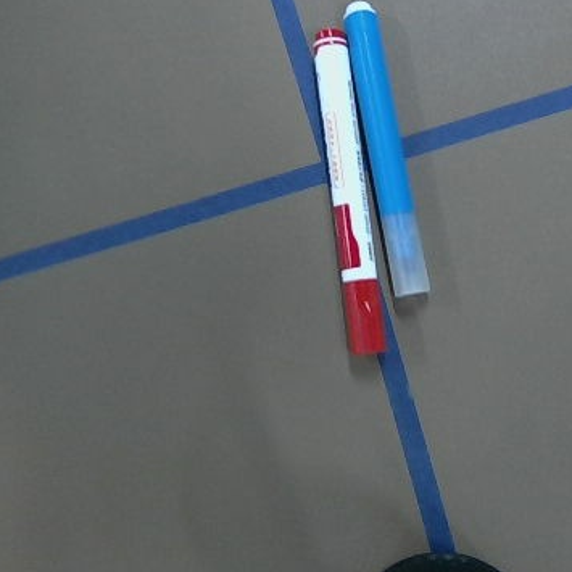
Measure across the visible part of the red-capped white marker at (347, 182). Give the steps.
Real span ≈ 14.5 cm
Edges: (328, 27), (368, 354)
Span in pixels = sqrt((368 - 328)^2 + (354 - 27)^2) = 329 px
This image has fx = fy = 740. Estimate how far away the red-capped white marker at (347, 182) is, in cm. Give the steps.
Depth = focal length * real span / span in pixels = 740 * 14.5 / 329 = 32.6 cm
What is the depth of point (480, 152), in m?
0.333
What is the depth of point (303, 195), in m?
0.336
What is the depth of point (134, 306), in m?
0.332
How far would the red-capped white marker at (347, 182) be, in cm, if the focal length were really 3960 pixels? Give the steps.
Depth = focal length * real span / span in pixels = 3960 * 14.5 / 329 = 174.5 cm
